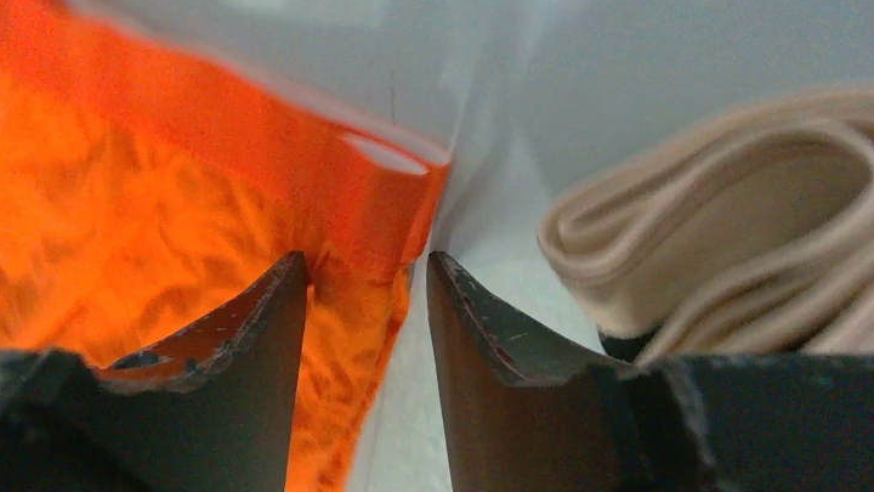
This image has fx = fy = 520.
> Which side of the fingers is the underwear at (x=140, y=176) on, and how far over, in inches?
3 inches left
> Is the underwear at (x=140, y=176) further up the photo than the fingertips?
yes
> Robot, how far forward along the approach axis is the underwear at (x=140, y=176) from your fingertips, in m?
0.03 meters
